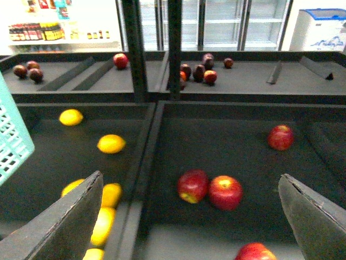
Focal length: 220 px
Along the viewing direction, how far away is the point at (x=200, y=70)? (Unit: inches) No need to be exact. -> 46
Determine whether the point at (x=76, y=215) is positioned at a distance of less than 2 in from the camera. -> no
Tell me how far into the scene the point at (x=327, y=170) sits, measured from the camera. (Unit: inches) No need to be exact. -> 26
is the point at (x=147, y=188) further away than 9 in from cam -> yes
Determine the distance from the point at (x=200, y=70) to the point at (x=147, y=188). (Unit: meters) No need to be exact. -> 0.82
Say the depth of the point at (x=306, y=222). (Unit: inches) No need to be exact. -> 3
